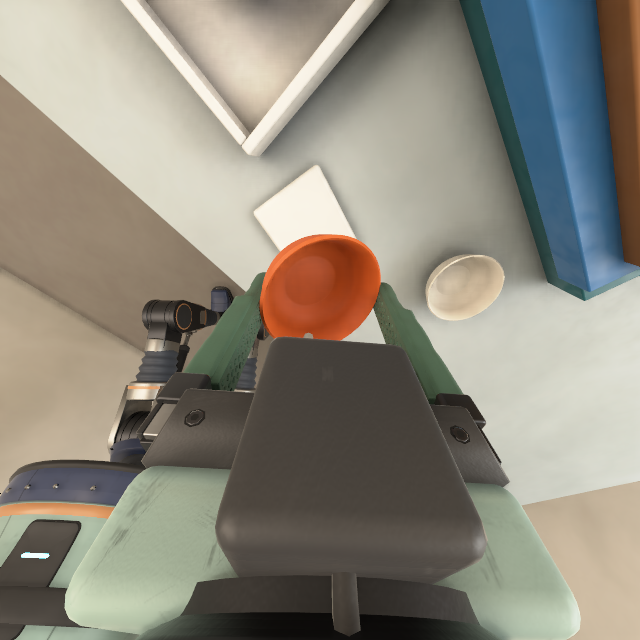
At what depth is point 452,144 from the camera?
0.254 m

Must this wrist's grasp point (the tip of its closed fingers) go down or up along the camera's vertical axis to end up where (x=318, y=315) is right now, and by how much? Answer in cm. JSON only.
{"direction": "down", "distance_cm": 2.0}

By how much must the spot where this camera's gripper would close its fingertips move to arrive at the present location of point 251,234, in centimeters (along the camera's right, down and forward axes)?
(-9.7, -9.5, 14.5)

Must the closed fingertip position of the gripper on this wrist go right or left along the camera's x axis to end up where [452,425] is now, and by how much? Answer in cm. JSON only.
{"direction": "right", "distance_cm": 3.3}

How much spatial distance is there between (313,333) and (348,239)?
0.073m

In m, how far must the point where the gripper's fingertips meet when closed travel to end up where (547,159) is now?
0.222

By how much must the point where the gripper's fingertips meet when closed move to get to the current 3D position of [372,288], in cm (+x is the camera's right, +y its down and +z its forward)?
(3.3, 0.2, -1.4)

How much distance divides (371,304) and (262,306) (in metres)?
0.076

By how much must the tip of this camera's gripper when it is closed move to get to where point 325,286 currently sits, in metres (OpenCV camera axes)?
(0.001, -0.001, -0.001)

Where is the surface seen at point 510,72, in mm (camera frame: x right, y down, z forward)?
(146, -190, 173)

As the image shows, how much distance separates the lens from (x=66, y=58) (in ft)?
0.727

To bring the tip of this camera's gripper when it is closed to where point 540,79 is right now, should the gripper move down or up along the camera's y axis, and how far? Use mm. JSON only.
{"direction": "up", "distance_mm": 145}

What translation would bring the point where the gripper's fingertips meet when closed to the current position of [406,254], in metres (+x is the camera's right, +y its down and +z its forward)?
(0.122, -0.071, 0.158)

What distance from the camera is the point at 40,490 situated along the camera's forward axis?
347 mm

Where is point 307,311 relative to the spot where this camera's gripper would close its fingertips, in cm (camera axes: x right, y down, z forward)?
(-1.2, 1.7, 0.4)

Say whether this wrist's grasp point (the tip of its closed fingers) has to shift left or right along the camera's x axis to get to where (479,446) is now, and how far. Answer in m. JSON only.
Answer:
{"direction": "right", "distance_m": 0.037}

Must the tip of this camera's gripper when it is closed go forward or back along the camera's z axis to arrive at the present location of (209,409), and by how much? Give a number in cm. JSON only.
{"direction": "back", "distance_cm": 10.9}

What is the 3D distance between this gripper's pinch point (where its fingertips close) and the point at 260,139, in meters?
0.172

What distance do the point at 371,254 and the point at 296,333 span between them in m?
0.073

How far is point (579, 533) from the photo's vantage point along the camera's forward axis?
1264mm
